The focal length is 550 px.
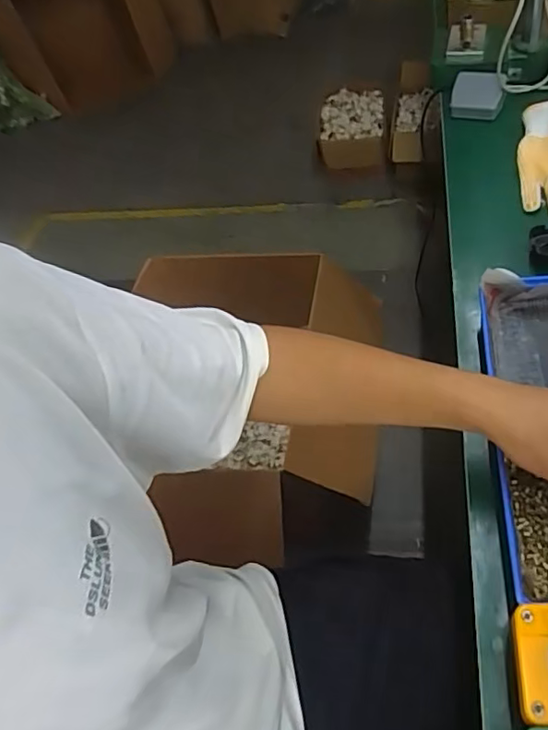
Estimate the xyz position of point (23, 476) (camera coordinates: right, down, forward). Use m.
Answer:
(-0.098, 0.044, 0.261)

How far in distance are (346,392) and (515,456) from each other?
0.14 metres

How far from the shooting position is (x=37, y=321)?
28.0cm

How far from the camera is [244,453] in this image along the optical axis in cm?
132.1

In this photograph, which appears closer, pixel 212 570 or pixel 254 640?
pixel 254 640

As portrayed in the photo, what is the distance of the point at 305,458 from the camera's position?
52.79 inches

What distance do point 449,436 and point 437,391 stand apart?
87.7 cm

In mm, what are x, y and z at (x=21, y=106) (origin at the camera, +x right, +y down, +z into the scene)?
(-1033, -1134, 2578)

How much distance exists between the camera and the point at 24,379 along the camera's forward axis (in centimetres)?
26.8

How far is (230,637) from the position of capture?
20.16 inches

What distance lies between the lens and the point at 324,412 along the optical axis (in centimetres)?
46.2

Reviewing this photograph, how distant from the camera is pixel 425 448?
125.2 cm

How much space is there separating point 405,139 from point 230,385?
5.136 ft

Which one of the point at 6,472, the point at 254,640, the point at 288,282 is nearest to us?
the point at 6,472

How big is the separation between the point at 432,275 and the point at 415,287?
66mm

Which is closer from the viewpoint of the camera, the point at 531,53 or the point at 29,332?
the point at 29,332

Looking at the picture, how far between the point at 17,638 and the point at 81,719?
0.181 ft

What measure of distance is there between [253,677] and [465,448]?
255 mm

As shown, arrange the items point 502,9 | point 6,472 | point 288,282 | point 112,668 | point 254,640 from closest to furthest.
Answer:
point 6,472 < point 112,668 < point 254,640 < point 502,9 < point 288,282

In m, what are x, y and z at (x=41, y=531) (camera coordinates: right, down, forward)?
(-0.092, 0.068, 0.266)

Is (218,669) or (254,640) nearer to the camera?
(218,669)

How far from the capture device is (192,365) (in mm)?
394

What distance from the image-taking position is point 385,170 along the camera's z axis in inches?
72.70
